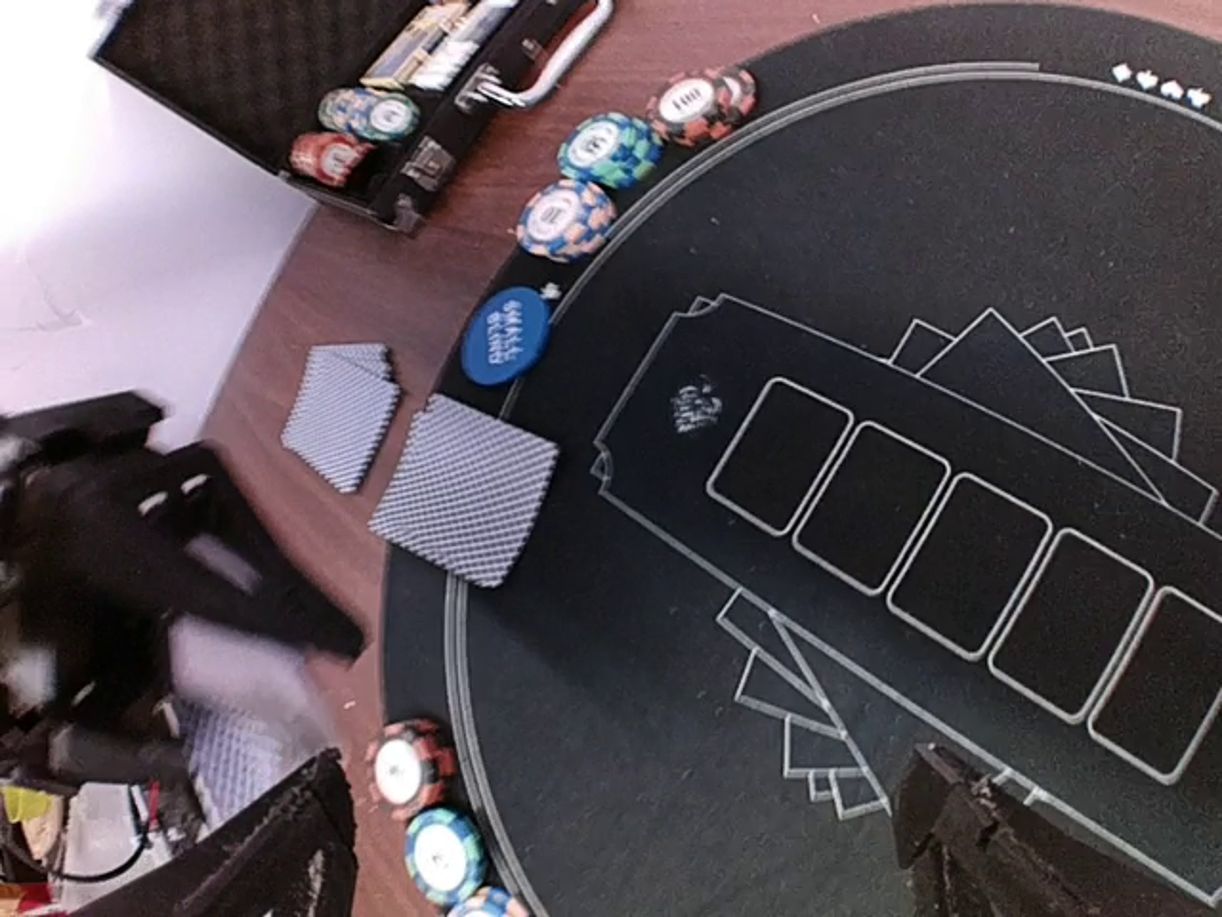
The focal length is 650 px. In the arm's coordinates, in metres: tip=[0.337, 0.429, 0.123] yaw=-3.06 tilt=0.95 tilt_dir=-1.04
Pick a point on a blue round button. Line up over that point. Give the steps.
Blue round button: pixel (506, 335)
Spot straight below the gripper: (809, 753)
Offset right in the picture ≈ -0.114 m
Offset up in the picture ≈ 0.176 m
Picture right, in the arm's axes = (cos(yaw), sin(yaw)) = (cos(-3.06), sin(-3.06)) = (-0.997, -0.082)
Picture up, in the arm's axes = (-sin(yaw), cos(yaw)) = (0.082, -0.997)
Move = offset right · picture right + offset up · picture up = -0.114 · (-0.997, -0.082) + 0.176 · (0.082, -0.997) = (0.128, -0.166) m
New position = tip + move = (0.337, 0.429) + (0.128, -0.166) = (0.465, 0.263) m
Length of the move = √(0.128² + (-0.166)²) = 0.210 m
Already lined up (within 0.02 m)? 0.210 ≥ 0.02, so no
